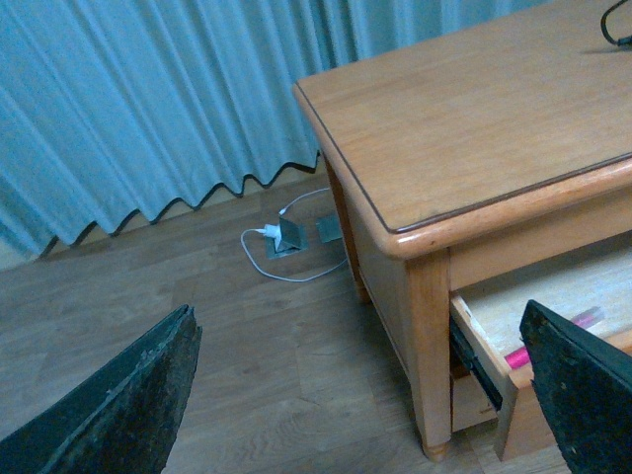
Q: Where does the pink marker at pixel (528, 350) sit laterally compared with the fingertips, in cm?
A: 4.2 centimetres right to line up with the pink marker at pixel (528, 350).
